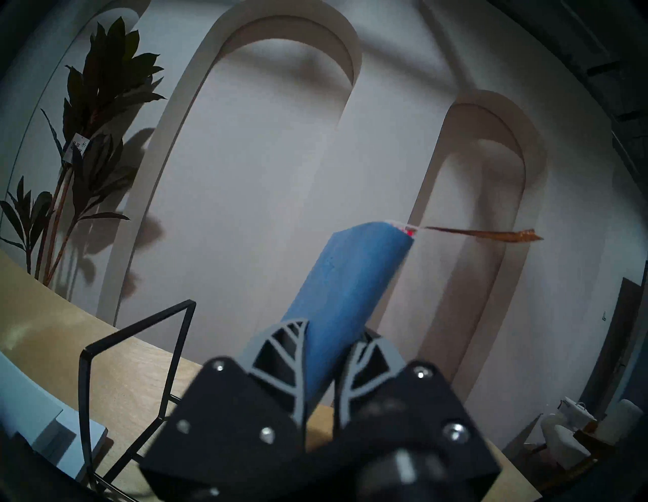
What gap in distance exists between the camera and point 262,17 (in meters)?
1.208

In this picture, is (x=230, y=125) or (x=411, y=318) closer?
(x=230, y=125)

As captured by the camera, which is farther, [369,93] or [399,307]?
[399,307]

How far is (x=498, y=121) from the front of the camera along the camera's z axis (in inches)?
55.69

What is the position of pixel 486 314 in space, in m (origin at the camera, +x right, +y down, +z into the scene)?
(1.033, 0.396, 1.431)

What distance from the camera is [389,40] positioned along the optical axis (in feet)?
3.690

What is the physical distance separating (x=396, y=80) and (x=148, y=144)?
1238 mm

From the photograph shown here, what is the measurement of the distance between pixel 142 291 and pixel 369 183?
133.7cm

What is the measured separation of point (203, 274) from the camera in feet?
4.222

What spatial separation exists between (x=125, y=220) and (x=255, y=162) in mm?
706

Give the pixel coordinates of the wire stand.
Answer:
[140,343]

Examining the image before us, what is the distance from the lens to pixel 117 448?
16.1 centimetres

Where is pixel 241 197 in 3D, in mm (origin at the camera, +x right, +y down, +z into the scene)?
(-417, -280, 1281)

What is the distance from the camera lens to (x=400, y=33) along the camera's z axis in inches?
44.38

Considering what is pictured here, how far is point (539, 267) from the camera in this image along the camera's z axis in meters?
1.295

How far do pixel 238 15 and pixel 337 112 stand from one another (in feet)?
2.557

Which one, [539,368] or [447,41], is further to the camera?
[539,368]

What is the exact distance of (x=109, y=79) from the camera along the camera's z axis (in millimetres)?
759

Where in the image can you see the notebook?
[351,279]
